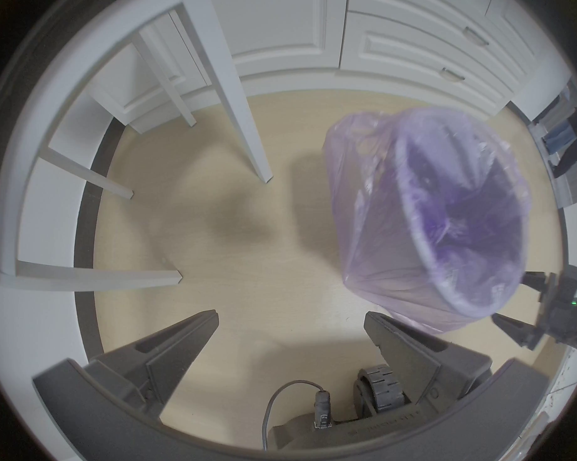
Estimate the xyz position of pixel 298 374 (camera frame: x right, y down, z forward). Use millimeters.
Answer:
(23, 324, 286)

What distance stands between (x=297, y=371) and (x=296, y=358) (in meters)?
0.036

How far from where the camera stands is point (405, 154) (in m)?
0.109

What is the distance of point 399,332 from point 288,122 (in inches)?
19.76

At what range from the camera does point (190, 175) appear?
1.324 feet

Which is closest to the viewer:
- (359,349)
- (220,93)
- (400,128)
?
(400,128)

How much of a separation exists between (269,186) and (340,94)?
1.337ft

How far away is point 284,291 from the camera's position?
32.7cm

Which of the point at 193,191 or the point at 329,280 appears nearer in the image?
the point at 329,280

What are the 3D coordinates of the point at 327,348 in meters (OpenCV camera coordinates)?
(0.083, 0.253, 0.295)

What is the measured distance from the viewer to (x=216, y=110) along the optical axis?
449mm

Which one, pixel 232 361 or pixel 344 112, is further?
pixel 344 112

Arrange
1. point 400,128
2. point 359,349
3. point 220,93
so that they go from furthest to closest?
point 359,349 > point 220,93 > point 400,128

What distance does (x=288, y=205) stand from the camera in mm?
362

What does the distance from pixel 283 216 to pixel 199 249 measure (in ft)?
0.716

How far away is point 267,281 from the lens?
0.334 meters

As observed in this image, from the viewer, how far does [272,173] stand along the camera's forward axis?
382mm

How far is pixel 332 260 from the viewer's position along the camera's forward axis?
13.01 inches

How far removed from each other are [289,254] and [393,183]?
0.259 metres

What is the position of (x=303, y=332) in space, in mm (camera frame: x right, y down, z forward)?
(32, 215, 307)

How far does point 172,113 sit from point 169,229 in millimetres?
448

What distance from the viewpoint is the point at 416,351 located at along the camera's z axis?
4.4 centimetres

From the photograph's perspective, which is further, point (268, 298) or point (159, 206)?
point (159, 206)
